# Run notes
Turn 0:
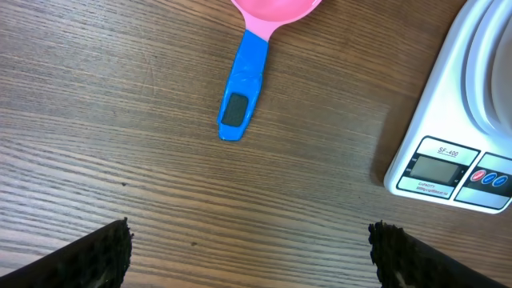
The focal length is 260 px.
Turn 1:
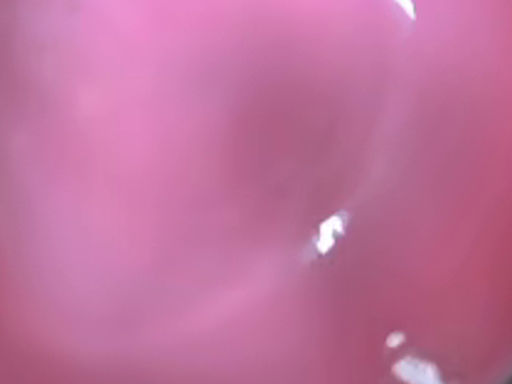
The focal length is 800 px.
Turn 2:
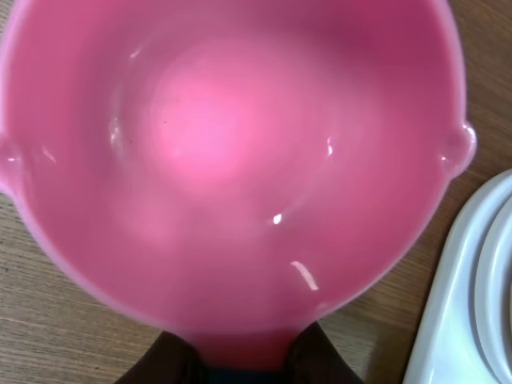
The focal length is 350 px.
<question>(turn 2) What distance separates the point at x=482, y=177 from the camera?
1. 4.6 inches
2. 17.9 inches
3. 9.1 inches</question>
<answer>3.</answer>
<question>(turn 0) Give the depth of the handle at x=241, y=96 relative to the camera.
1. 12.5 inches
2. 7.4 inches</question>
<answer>2.</answer>
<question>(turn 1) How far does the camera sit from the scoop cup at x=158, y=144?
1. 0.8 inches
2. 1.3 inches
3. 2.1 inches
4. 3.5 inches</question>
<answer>4.</answer>
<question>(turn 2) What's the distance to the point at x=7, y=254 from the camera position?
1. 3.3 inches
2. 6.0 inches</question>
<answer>2.</answer>
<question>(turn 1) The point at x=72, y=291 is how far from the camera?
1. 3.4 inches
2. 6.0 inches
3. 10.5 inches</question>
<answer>1.</answer>
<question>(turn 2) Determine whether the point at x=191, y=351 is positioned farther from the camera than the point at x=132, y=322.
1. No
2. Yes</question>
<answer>1.</answer>
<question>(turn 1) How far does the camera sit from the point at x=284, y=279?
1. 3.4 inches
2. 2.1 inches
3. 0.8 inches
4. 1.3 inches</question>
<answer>1.</answer>
